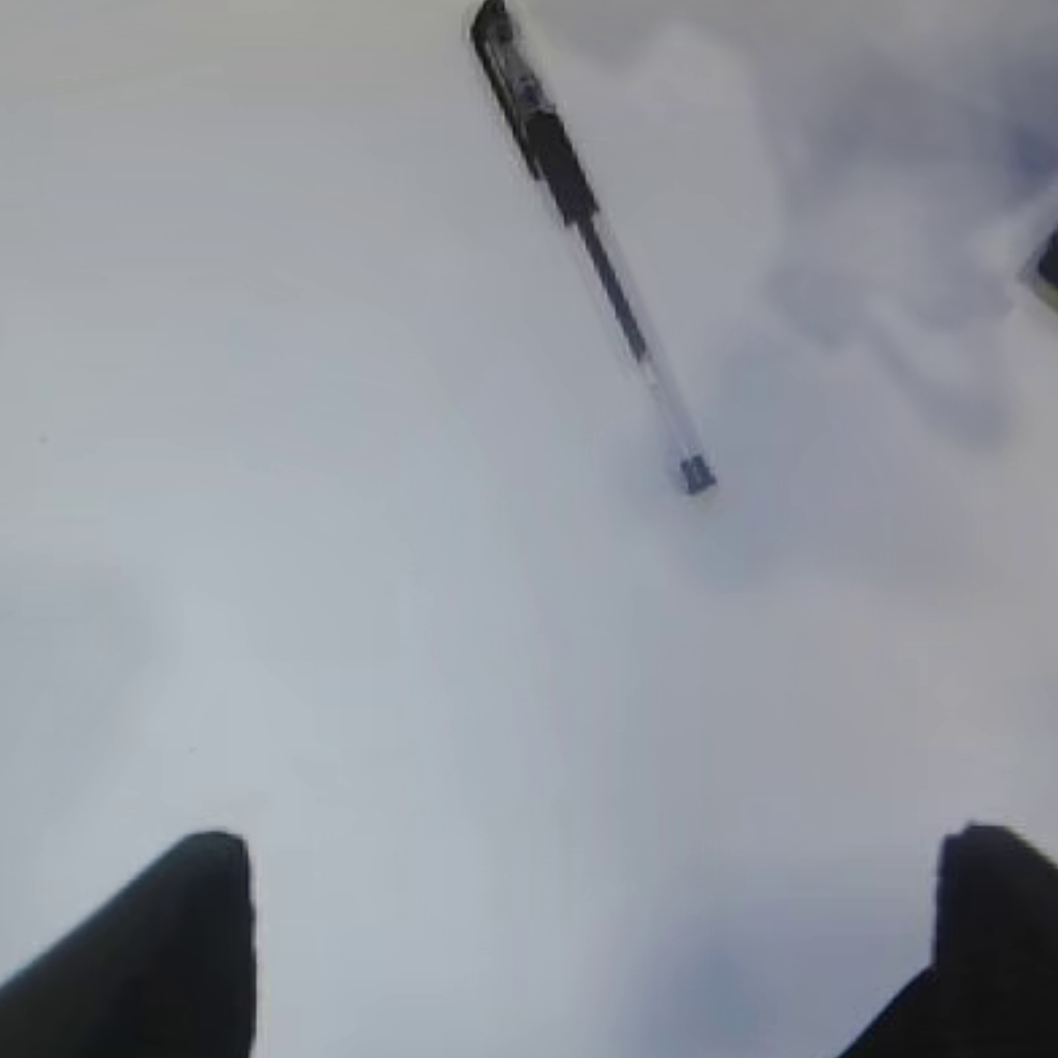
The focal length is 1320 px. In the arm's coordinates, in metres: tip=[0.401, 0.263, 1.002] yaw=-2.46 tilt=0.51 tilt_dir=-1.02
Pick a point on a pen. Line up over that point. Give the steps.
Pen: at (522, 93)
Spot straight below the gripper: (523, 812)
Offset right in the image ≈ -0.003 m
Offset up in the image ≈ 0.197 m
Image right, in the arm's axes = (cos(yaw), sin(yaw)) = (cos(-2.46), sin(-2.46)) = (-0.777, -0.630)
Image up, in the arm's axes = (-sin(yaw), cos(yaw)) = (0.630, -0.777)
Move = offset right × image right + offset up × image up = -0.003 × (-0.777, -0.630) + 0.197 × (0.630, -0.777) = (0.126, -0.151) m
Goal = tip + move = (0.401, 0.263) + (0.126, -0.151) = (0.527, 0.112) m
Length of the move = √(0.126² + (-0.151)²) = 0.197 m
Lined up before moving (within 0.02 m)? 0.197 ≥ 0.02, so no
